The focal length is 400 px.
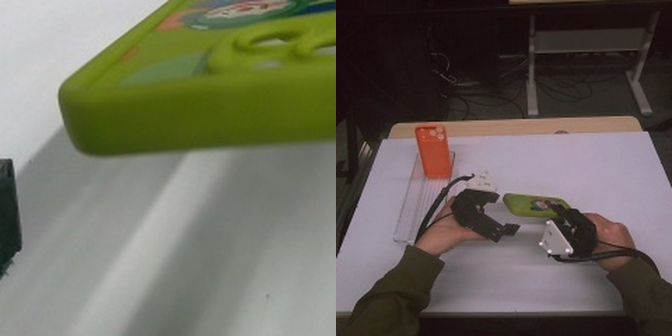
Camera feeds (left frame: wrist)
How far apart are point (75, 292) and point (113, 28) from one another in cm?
15.5

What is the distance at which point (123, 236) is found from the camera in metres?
0.175

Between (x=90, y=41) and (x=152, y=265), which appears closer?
(x=152, y=265)

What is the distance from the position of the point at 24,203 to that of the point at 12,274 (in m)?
0.031

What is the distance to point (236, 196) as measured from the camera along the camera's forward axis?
7.54 inches

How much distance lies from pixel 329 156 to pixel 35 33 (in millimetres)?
180

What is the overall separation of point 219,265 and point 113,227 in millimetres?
49

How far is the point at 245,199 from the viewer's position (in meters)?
0.191

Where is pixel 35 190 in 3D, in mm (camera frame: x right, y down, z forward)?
(-60, 10, 180)

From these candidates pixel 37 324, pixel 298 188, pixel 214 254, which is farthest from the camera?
pixel 298 188

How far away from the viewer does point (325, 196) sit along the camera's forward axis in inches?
7.79

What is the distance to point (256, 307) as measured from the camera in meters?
0.167

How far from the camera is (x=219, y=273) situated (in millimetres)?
173

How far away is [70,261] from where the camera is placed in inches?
6.58

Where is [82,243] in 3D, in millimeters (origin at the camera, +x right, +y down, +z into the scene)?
(-36, 32, 171)

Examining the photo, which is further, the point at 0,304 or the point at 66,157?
the point at 66,157

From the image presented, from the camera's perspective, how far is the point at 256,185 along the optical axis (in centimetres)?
19.6

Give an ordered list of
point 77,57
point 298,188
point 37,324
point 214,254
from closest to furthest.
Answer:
1. point 37,324
2. point 214,254
3. point 298,188
4. point 77,57

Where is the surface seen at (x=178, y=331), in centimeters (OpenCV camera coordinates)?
(0.4, 6.4, 15.9)

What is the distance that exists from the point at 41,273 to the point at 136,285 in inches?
1.53

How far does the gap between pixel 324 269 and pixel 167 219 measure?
0.074 meters

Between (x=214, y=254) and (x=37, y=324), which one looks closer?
(x=37, y=324)

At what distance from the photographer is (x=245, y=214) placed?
0.187 m
